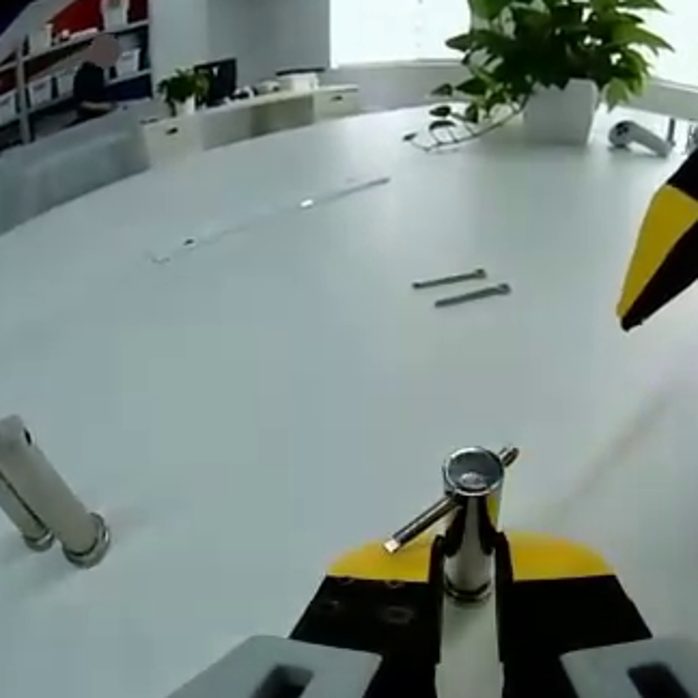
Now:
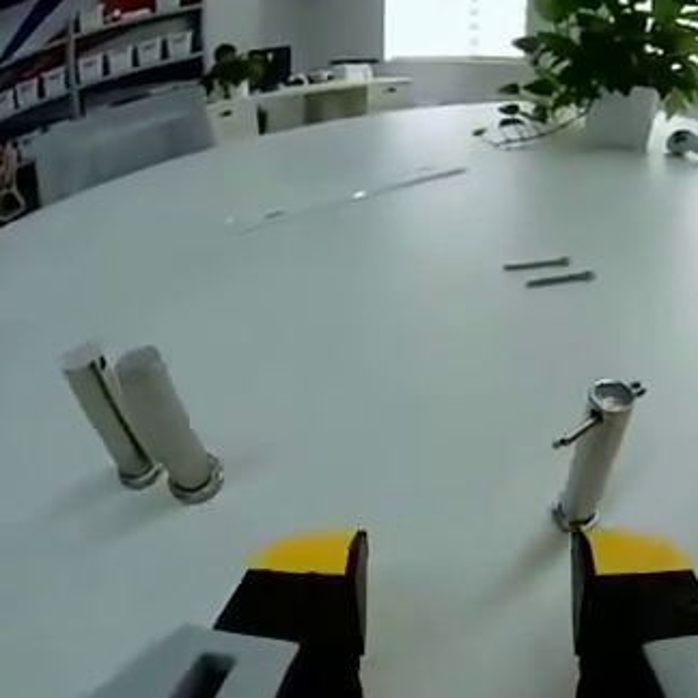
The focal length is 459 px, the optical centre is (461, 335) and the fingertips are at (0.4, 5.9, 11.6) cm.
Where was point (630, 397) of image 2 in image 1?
[499, 467]
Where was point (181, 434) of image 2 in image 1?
[61, 500]
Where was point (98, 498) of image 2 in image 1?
[5, 561]
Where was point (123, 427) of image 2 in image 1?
[14, 493]
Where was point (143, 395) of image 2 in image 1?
[19, 464]
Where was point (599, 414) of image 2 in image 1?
[457, 495]
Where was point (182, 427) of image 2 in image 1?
[61, 493]
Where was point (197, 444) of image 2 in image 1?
[79, 509]
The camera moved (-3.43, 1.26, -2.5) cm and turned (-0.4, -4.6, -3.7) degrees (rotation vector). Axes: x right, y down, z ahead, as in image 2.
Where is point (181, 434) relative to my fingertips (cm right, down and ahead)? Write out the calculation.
Match in image 1: (61, 500)
Lens distortion: too large to triangulate
Depth by eye ≈ 14.5 cm
Right of the camera ≈ -10.5 cm
Down from the camera ≈ 3.7 cm
From the fingertips = (right, down, depth) - fingertips = (-10.5, 3.7, 14.5) - (0.4, 5.9, 11.6) = (-10.9, -2.2, 2.9) cm
Would the fingertips close on that exact spot? no
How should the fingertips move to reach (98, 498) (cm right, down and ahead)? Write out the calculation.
Match in image 1: (5, 561)
Lens distortion: too large to triangulate
Depth by eye ≈ 14.7 cm
Right of the camera ≈ -16.3 cm
Down from the camera ≈ 7.3 cm
From the fingertips = (right, down, depth) - fingertips = (-16.3, 7.3, 14.7) - (0.4, 5.9, 11.6) = (-16.7, 1.4, 3.1) cm
Would the fingertips close on that exact spot? no
